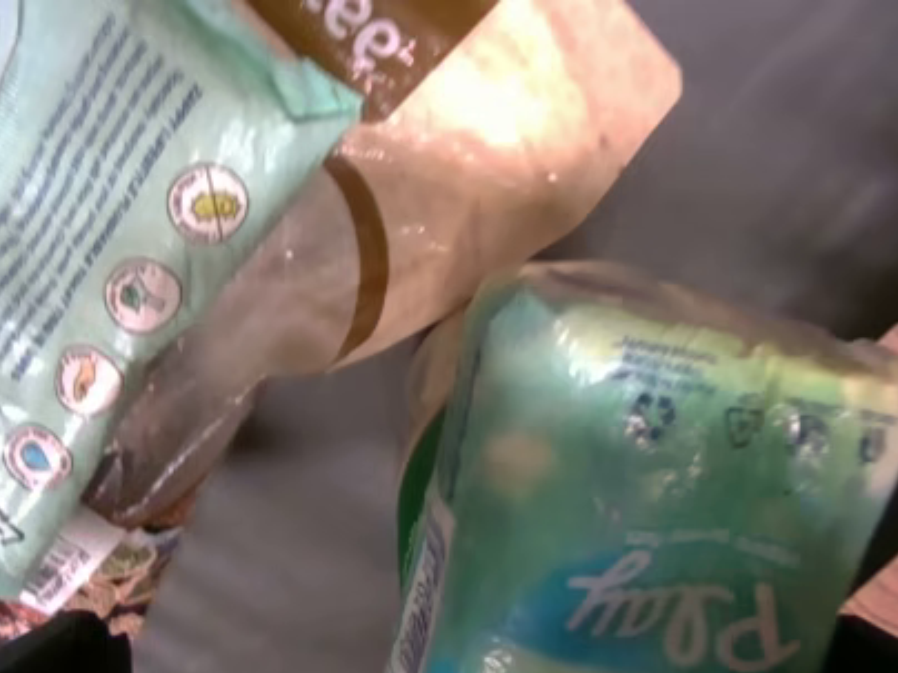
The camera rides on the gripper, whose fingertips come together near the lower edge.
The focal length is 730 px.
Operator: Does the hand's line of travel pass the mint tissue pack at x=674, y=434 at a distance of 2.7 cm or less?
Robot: Nope.
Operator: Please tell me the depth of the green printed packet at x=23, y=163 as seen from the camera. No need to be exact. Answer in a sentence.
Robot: The green printed packet at x=23, y=163 sits 14 cm from the camera.
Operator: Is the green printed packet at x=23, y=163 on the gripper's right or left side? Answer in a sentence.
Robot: Measured against the claw, the green printed packet at x=23, y=163 lies left.
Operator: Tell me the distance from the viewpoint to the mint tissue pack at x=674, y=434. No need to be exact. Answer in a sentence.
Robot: From the viewpoint of this photo, the mint tissue pack at x=674, y=434 is 9 cm away.
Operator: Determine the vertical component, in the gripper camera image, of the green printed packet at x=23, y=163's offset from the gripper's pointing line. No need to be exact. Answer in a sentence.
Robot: In the gripper frame, the vertical correction needed to align with the green printed packet at x=23, y=163 is 5 cm up.
